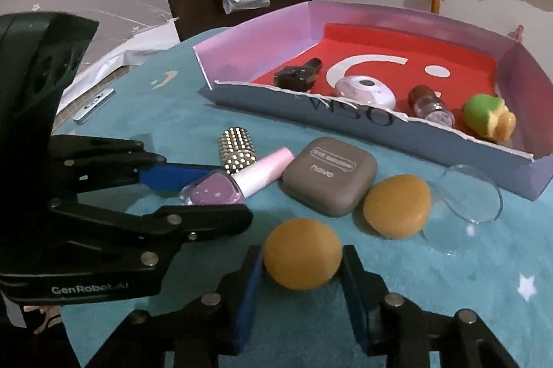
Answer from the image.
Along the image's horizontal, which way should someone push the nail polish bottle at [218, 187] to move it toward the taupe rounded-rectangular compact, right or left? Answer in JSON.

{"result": "right"}

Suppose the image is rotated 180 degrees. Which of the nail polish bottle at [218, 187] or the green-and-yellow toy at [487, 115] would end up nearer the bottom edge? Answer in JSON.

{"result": "the green-and-yellow toy"}

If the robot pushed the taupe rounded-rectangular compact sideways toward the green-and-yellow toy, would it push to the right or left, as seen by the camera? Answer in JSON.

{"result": "right"}

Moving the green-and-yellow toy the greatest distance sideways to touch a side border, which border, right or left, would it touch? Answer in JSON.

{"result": "left"}

